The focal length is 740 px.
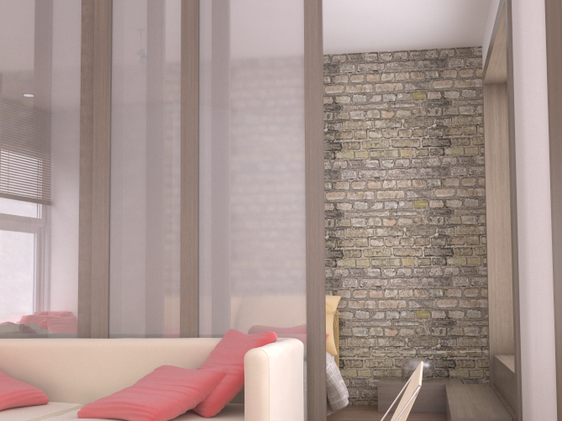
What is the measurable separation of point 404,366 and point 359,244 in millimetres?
1184

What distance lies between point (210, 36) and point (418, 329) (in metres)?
3.50

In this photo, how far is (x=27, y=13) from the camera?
4604mm

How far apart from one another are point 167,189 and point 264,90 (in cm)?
78

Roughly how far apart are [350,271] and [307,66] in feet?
9.91

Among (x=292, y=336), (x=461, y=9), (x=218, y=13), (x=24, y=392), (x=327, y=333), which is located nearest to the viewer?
(x=24, y=392)

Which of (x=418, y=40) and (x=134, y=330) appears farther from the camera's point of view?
(x=418, y=40)

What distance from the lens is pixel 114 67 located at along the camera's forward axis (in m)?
4.41

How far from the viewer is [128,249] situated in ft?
14.0

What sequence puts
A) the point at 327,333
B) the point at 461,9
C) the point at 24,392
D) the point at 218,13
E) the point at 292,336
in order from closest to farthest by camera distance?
the point at 24,392, the point at 292,336, the point at 218,13, the point at 461,9, the point at 327,333

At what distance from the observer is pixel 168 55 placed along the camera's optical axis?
4351 mm

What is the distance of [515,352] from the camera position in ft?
13.8

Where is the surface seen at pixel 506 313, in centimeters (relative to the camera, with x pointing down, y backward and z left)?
(86, -604, -187)

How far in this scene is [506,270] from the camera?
608 cm

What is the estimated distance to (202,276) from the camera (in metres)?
4.11

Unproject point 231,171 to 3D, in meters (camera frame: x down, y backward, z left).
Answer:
(-0.22, -4.15, 0.27)

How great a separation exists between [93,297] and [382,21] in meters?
3.41

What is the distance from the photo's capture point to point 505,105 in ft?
20.5

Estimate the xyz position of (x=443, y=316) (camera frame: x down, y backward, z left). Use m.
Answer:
(0.95, -6.56, -1.45)

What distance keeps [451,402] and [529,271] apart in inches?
60.6

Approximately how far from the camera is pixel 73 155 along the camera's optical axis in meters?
4.44

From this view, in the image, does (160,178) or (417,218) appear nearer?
(160,178)

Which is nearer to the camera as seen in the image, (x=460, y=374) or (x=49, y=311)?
(x=49, y=311)
